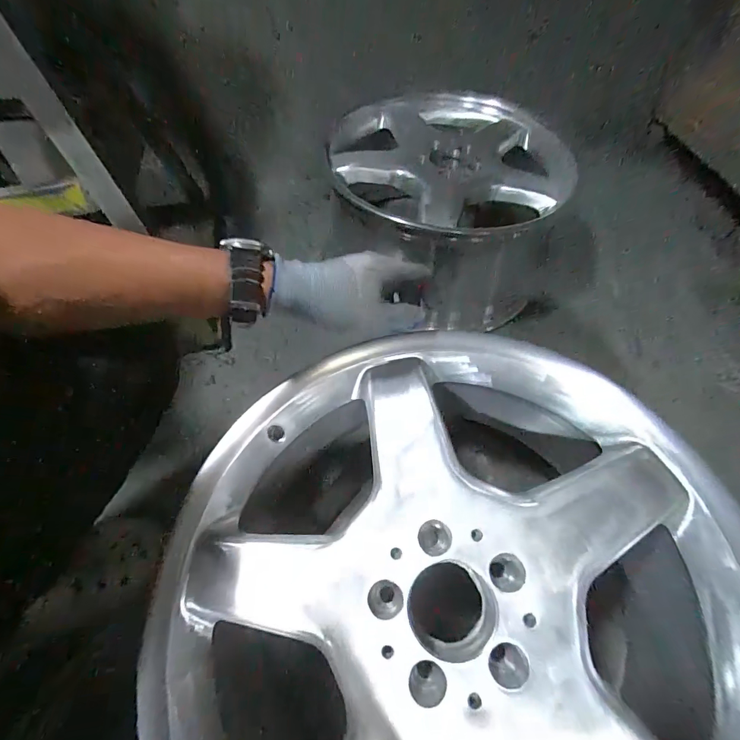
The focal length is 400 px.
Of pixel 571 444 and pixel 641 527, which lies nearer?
pixel 641 527

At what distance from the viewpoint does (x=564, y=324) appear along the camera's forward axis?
881 millimetres

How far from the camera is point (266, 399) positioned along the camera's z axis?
422 millimetres

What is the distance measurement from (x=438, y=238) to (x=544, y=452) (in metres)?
0.374

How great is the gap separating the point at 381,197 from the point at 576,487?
24.82 inches

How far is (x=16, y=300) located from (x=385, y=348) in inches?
11.97

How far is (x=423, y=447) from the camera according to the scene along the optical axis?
1.306 ft

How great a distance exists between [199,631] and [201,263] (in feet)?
1.034

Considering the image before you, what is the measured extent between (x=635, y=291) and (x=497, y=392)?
1.985 ft

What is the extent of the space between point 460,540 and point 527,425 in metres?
0.202

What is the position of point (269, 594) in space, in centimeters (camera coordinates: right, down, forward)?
(-8.7, 19.5, 34.9)

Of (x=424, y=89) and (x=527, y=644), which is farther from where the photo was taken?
(x=424, y=89)

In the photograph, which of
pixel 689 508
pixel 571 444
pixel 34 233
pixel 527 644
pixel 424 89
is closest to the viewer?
pixel 34 233

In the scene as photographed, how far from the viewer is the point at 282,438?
16.88 inches

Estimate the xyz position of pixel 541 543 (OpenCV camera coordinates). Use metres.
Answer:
(0.148, 0.149, 0.347)

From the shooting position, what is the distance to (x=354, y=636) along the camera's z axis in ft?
1.092

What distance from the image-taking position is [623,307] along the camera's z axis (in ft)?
2.812

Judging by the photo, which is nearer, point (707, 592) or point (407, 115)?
point (707, 592)

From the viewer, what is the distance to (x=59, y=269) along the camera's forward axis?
10.91 inches

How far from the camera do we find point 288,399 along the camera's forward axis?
420mm

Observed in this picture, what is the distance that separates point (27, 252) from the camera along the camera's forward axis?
0.881 feet

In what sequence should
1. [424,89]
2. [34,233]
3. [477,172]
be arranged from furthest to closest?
1. [424,89]
2. [477,172]
3. [34,233]

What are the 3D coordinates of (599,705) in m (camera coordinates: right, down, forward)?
(0.169, 0.247, 0.297)
